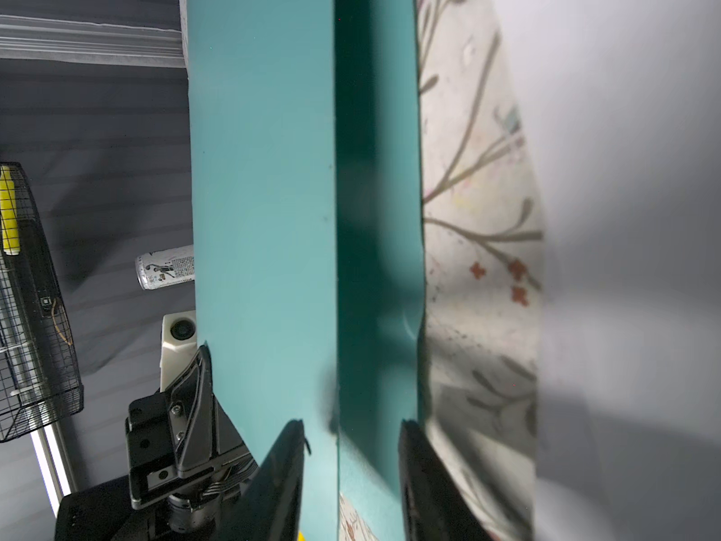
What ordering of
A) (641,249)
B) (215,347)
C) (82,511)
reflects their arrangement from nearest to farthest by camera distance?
(641,249) → (215,347) → (82,511)

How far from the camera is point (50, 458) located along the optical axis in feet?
1.789

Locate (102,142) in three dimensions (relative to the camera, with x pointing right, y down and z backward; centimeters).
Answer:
(-50.8, -23.6, -57.7)

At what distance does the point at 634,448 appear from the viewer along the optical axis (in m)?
0.049

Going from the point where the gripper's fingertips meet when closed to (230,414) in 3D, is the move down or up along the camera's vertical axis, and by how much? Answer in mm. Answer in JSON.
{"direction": "down", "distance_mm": 32}

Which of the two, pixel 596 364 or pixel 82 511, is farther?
pixel 82 511

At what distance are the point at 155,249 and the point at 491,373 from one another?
0.725 metres

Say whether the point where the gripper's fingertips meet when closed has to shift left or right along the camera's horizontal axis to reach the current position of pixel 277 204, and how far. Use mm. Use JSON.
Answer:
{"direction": "left", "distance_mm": 24}

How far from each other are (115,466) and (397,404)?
79.7 centimetres

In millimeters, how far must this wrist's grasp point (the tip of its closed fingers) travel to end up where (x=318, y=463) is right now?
20

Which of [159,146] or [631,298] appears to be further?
[159,146]

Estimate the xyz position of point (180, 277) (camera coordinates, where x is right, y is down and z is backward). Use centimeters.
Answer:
(-30.0, 1.0, -49.6)

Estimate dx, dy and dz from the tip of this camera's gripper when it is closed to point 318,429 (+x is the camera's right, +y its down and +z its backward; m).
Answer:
(-0.010, 0.002, -0.008)

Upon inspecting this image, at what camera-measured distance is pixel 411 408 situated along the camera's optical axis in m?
0.099

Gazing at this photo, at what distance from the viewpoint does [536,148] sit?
0.168ft

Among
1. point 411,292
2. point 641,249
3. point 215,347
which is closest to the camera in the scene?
point 641,249

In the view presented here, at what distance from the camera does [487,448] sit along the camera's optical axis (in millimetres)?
78

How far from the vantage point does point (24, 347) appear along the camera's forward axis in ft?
1.713

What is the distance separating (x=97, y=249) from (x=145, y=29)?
41.7 cm

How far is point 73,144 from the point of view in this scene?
55.7cm

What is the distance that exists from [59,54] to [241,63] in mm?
727

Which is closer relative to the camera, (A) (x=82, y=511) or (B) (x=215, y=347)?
(B) (x=215, y=347)

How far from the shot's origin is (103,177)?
580 mm

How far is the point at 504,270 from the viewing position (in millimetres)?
63

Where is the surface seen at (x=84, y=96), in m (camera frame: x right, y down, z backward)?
(-0.534, -0.314, -0.562)

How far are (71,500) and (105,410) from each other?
0.464 metres
